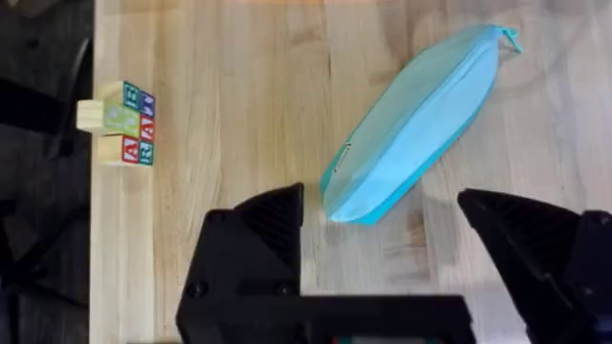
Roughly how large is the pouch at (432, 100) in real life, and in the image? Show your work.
True size ≈ 23.2 cm
Endpoints: (330, 220), (497, 25)
Apparent size = sqrt((497 - 330)^2 + (220 - 25)^2) = 257 px
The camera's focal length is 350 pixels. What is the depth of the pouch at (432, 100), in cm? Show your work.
Depth = focal length * true size / apparent size = 350 * 23.2 / 257 = 31.6 cm
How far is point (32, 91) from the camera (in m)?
1.235
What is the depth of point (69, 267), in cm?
136.3
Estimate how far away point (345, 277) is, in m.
0.381
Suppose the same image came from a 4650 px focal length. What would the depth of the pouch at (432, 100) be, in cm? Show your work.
Depth = focal length * true size / apparent size = 4650 * 23.2 / 257 = 419.8 cm
